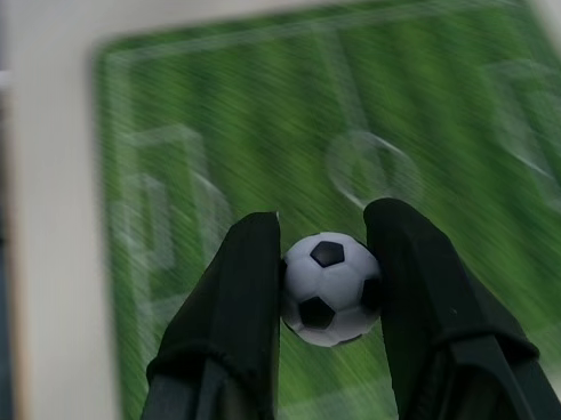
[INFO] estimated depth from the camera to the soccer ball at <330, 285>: 81 millimetres
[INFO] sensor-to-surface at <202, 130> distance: 208 millimetres
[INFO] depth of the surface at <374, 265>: 84 millimetres
